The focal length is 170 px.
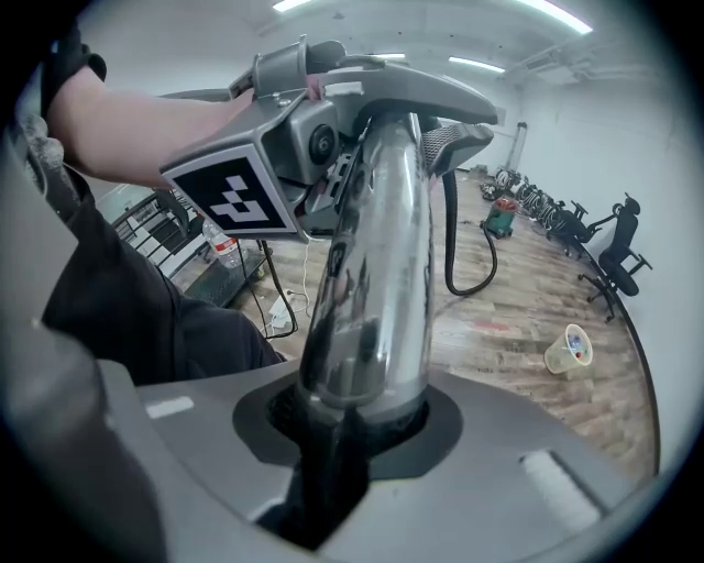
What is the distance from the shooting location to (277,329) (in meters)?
0.97

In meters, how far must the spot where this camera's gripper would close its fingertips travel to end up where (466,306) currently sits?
1.18

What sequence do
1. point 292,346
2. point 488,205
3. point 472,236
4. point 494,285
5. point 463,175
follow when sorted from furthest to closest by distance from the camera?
point 463,175
point 488,205
point 472,236
point 494,285
point 292,346

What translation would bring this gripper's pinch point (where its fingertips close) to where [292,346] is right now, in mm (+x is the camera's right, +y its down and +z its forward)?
(-330, 351, 786)

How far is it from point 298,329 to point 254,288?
558mm

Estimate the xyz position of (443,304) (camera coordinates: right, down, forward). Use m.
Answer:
(0.619, 0.181, 1.017)

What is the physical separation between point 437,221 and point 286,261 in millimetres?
1696

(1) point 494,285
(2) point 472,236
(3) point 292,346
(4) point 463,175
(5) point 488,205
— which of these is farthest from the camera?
(4) point 463,175

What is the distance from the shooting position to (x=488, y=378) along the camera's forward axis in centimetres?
64.7

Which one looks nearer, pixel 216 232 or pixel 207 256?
pixel 216 232

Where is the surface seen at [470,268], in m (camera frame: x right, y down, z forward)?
(0.997, -0.067, 1.218)

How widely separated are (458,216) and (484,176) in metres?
3.23

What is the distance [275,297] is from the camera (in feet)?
3.78

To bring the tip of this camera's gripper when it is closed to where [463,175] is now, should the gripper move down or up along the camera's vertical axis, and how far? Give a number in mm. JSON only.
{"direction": "up", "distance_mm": 2762}

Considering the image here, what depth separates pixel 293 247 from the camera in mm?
1547

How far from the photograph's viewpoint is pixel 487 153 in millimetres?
3138

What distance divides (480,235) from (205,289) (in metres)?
2.65

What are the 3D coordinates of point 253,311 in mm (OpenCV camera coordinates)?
(-682, 246, 1067)

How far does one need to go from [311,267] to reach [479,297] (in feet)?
4.24

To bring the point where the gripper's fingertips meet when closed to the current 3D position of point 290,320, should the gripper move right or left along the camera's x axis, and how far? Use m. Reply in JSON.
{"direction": "left", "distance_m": 0.373}

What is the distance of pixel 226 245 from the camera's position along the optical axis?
103.1 cm

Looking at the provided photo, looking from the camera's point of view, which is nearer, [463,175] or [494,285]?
[494,285]

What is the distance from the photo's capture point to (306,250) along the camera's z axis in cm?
150.6

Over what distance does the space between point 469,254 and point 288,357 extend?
5.425 ft

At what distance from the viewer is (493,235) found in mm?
1541

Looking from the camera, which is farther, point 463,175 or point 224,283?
point 463,175

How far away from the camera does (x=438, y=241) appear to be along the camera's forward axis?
1.50m
